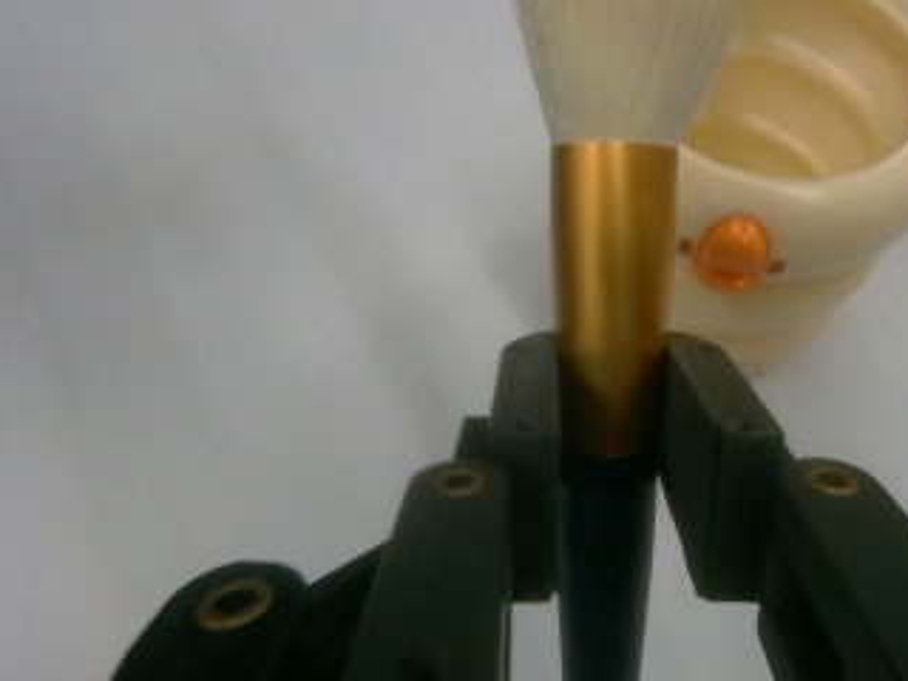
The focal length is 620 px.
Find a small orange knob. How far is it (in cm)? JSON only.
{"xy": [733, 251], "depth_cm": 14.4}
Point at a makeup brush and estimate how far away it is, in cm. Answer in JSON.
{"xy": [611, 256], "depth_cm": 7.6}
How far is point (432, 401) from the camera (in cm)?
22.3
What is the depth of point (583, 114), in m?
0.073
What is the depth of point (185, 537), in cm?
20.4
